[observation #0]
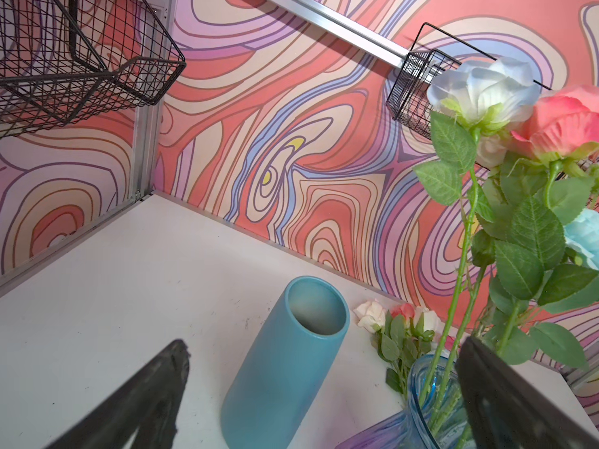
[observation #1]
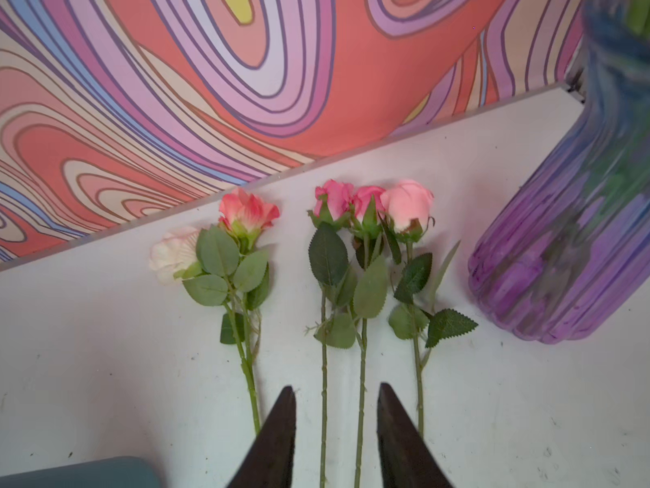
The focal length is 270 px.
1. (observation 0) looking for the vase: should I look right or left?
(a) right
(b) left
(a)
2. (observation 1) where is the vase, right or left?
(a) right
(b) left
(a)
